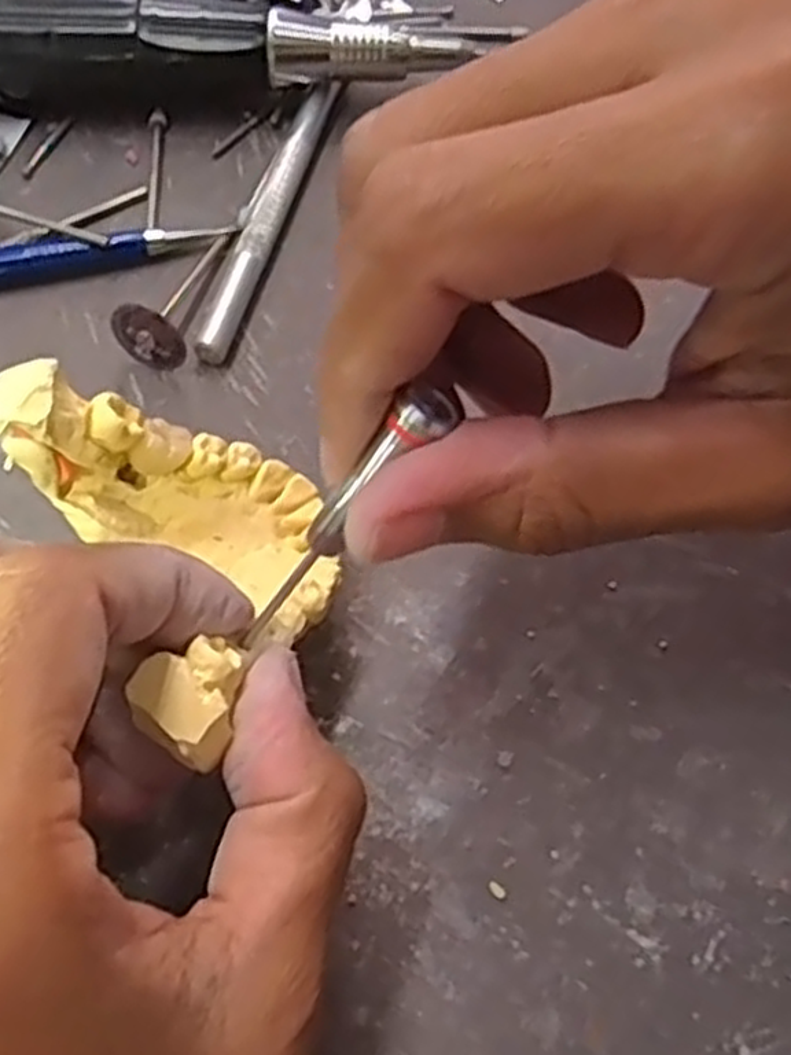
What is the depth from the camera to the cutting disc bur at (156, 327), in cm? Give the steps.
Opposite edges: (110, 320), (231, 236)
Real size across the line of sight ≈ 3.5 cm
Apparent size = sqrt((231 - 110)^2 + (320 - 236)^2) = 147 px
Focal length ≈ 980 px
Distance = focal length * real size / apparent size = 980 * 3.5 / 147 = 23.3 cm
